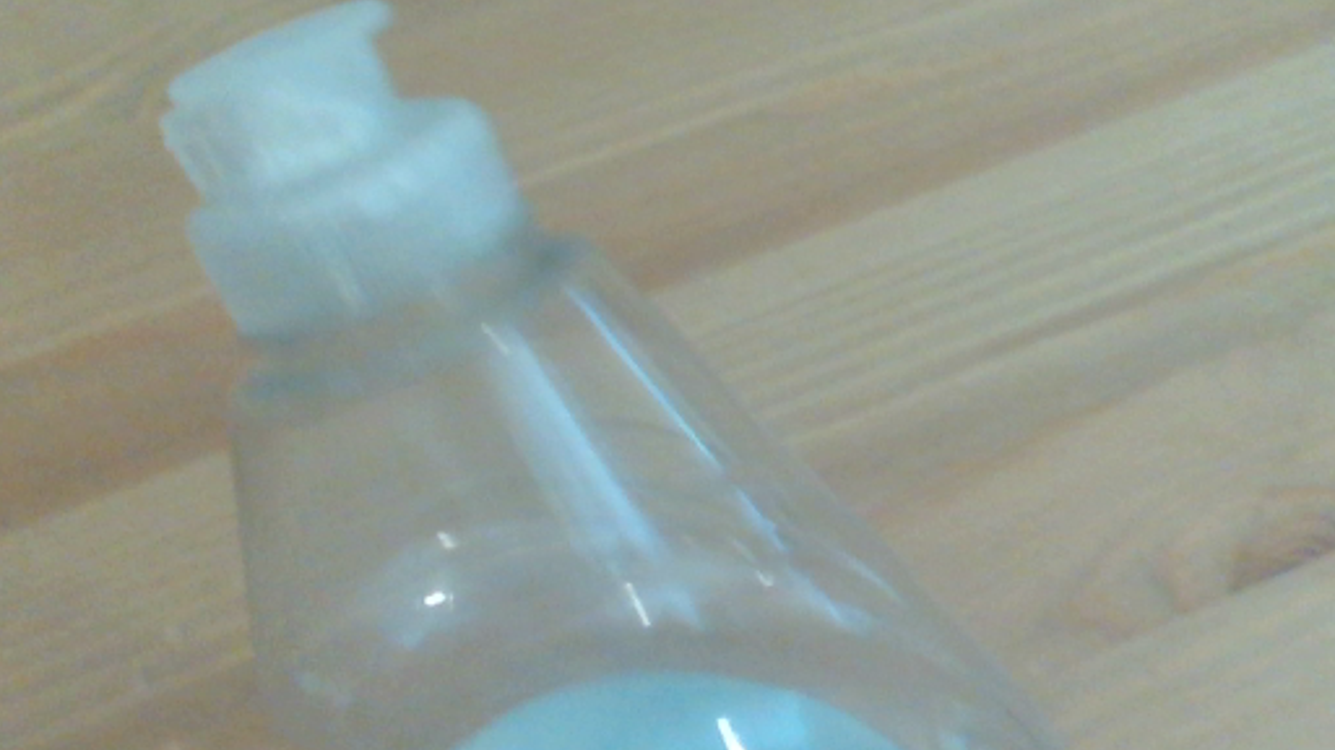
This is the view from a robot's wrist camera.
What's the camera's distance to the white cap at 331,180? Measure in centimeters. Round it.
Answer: 34 centimeters.
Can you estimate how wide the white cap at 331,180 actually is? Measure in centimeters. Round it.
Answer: 7 centimeters.
